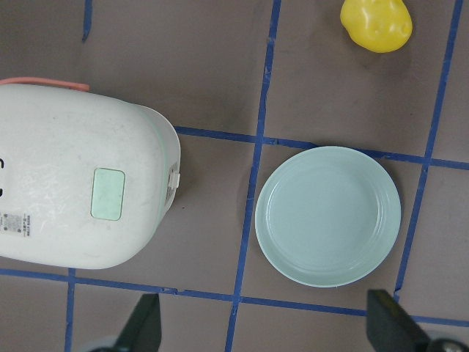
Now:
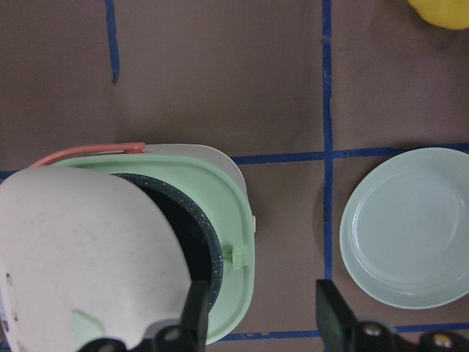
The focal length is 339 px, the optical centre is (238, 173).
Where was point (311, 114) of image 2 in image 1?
[249, 102]
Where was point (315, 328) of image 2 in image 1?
[225, 292]
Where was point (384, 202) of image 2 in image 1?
[299, 188]
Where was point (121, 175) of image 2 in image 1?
moved
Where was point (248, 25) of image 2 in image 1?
[207, 15]
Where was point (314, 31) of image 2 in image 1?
[263, 31]
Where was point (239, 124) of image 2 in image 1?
[186, 98]
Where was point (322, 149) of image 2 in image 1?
[255, 134]
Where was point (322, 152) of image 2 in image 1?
[254, 137]
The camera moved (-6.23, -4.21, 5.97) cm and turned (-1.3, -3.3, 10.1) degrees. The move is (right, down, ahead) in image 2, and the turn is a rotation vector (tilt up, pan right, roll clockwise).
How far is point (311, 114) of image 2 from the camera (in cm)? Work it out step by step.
Same point in image 1: (249, 102)
Lens distortion: small
Corrected for the turn = (249, 102) rotated by (1.3, 3.3, -10.1) degrees = (255, 91)
Parallax in x = 255 − 311 = -56 px
Pixels from centre = 255 − 238 = 17 px
Depth = (focal length × move right − pixels from centre × move ahead) ÷ parallax = (339 × (-6.23) − 17 × 5.97) ÷ (-56) = (-2111.97 − 101.49) ÷ (-56) = -2213.46 ÷ (-56) = 39.5 cm
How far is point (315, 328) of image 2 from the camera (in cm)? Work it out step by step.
Same point in image 1: (225, 292)
Lens distortion: small
Corrected for the turn = (225, 292) rotated by (1.3, 3.3, -10.1) degrees = (265, 282)
Parallax in x = 265 − 315 = -50 px
Pixels from centre = 265 − 238 = 27 px
Depth = (focal length × move right − pixels from centre × move ahead) ÷ parallax = (339 × (-6.23) − 27 × 5.97) ÷ (-50) = (-2111.97 − 161.19) ÷ (-50) = -2273.16 ÷ (-50) = 45.5 cm
